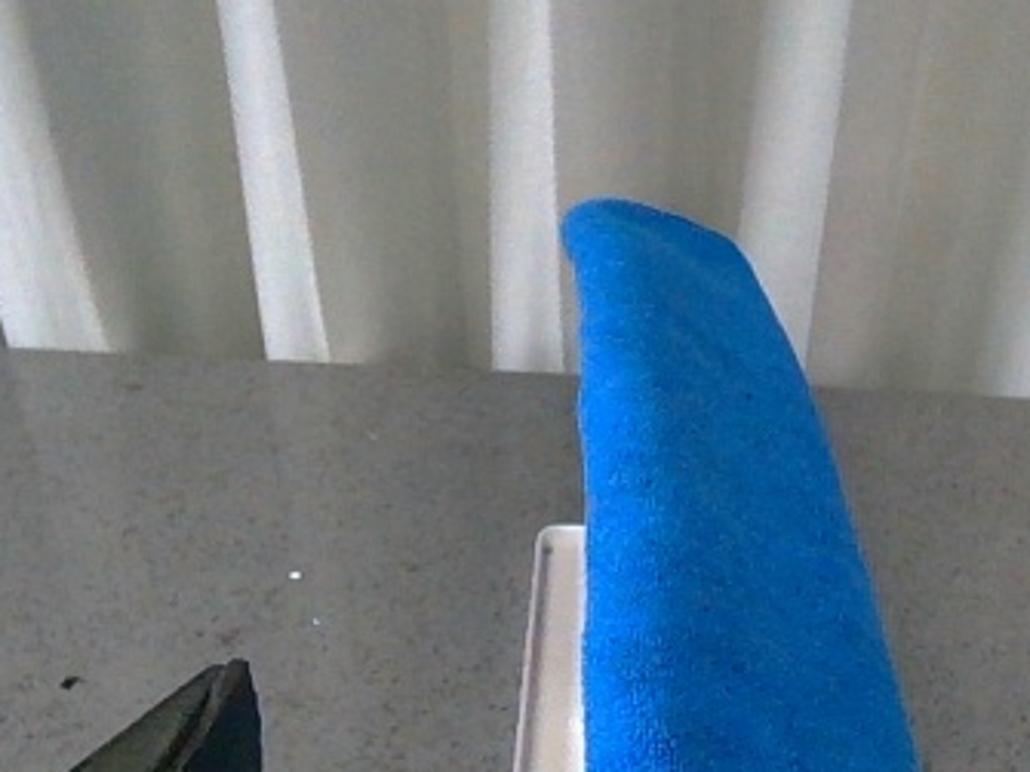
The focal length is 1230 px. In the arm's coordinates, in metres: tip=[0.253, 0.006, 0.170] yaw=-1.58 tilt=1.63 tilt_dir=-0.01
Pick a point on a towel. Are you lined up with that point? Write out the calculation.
Towel: at (727, 561)
Going straight down, the gripper lands: below the picture
Gap right in the picture: about 0.023 m
Gap up in the picture: about 0.235 m
Picture right, in the arm's axes = (cos(yaw), sin(yaw)) = (cos(-1.58), sin(-1.58)) = (-0.009, -1.000)
Picture up, in the arm's axes = (-sin(yaw), cos(yaw)) = (1.000, -0.009)
Move = gap right * picture right + gap up * picture up = 0.023 * (-0.009, -1.000) + 0.235 * (1.000, -0.009) = (0.235, -0.025) m
Target = tip + move = (0.253, 0.006) + (0.235, -0.025) = (0.488, -0.019) m
Length of the move = sqrt(0.235^2 + (-0.025)^2) = 0.236 m
Lined up (within 0.02 m)? 0.236 >= 0.02, so no
